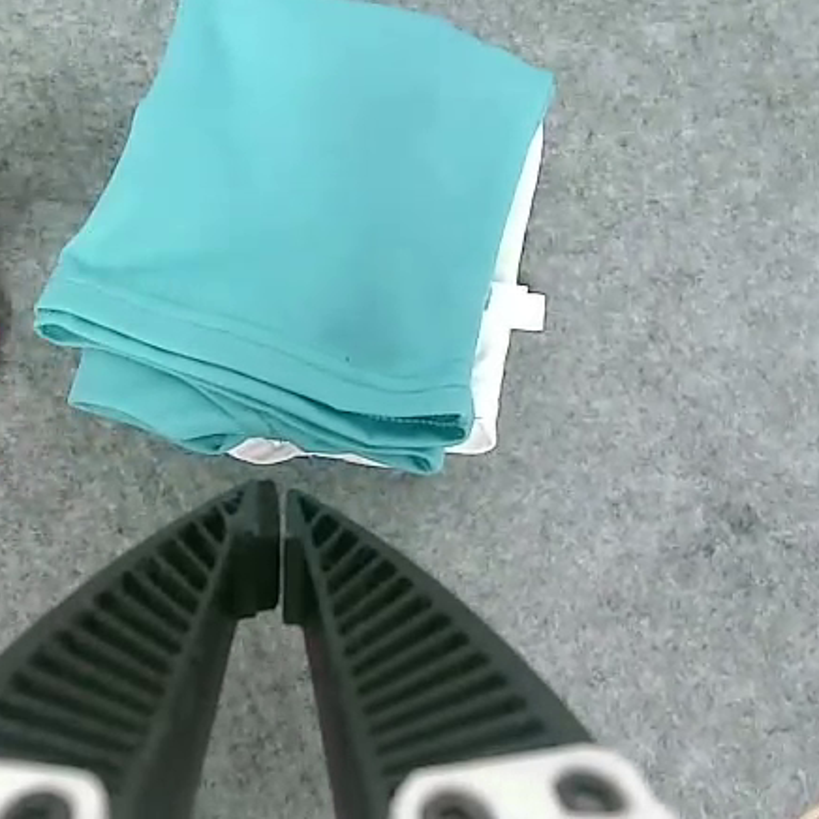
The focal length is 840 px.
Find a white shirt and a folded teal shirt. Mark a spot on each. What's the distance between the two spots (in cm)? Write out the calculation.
White shirt: at (525, 310), depth ≈ 30.8 cm
Folded teal shirt: at (303, 220), depth ≈ 29.3 cm
Offset in the image plane ≈ 8.6 cm
Depth offset = 30.8 - 29.3 = 1.5 cm
Total distance = sqrt(offset in the image plane^2 + depth offset^2) = sqrt(8.6^2 + 1.5^2) = 8.7 cm
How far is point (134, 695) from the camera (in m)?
0.09
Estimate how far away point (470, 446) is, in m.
0.29
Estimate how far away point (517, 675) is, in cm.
9.0
